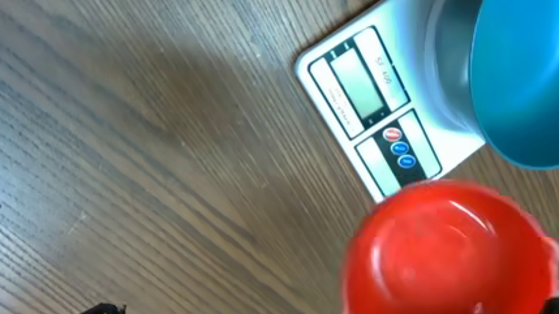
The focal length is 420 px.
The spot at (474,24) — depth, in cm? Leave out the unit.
21.9

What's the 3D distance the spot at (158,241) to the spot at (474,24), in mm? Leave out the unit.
257

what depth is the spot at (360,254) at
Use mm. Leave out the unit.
125

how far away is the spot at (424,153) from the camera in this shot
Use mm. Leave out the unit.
336

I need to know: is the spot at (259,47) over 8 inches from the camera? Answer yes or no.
yes

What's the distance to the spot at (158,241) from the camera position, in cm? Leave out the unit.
32.3

